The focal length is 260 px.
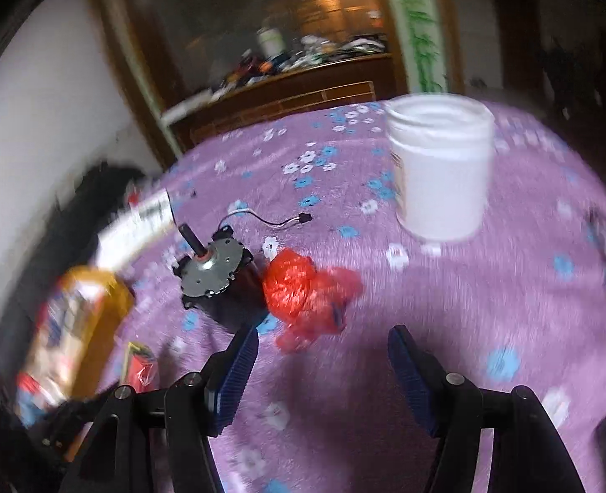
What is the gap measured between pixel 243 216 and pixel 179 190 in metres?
0.24

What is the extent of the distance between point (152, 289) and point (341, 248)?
0.22m

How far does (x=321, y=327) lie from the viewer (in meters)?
0.16

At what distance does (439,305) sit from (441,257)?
47mm

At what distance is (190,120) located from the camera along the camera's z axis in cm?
115.4

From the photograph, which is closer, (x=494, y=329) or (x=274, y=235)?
(x=494, y=329)

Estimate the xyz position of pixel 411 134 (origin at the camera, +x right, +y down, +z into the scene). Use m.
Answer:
(0.069, -0.074, 0.146)

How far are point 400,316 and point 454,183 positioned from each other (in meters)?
0.10

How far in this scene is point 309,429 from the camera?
0.13 meters

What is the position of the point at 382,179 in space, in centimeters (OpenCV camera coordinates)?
(9.2, -8.0, 28.3)

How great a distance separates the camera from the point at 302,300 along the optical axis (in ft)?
0.53

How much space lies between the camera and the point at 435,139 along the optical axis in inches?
5.33

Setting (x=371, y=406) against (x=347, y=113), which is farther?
(x=347, y=113)

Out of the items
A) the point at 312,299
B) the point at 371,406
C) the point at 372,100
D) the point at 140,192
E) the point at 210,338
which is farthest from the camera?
the point at 140,192

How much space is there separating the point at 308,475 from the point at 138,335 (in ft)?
0.73

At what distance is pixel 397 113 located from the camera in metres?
0.15

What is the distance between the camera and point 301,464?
0.11 meters

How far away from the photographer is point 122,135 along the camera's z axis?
4.301 ft

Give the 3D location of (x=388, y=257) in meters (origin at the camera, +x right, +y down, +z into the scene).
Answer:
(0.067, 0.008, 0.194)

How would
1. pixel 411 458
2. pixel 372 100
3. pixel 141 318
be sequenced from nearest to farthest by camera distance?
1. pixel 411 458
2. pixel 141 318
3. pixel 372 100

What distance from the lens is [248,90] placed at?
0.97m

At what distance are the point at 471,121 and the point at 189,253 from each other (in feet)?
1.02

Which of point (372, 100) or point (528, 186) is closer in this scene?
point (528, 186)
